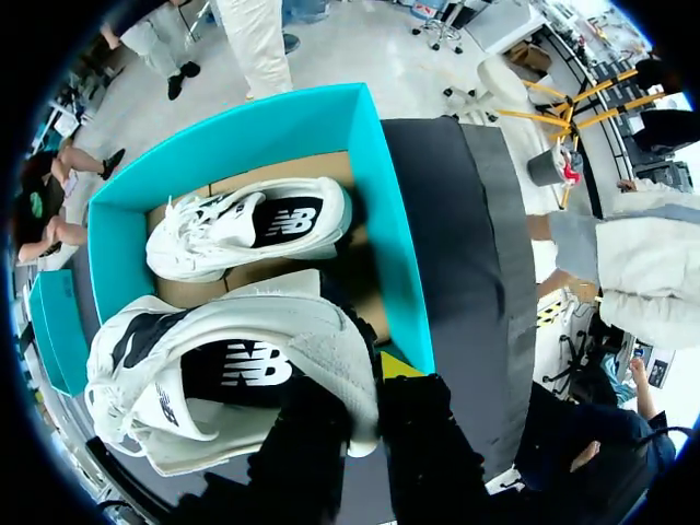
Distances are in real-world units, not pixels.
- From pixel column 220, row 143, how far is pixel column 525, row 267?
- 51.2 cm
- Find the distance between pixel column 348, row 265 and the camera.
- 30.4 cm
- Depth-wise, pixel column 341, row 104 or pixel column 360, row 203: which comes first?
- Pixel column 341, row 104
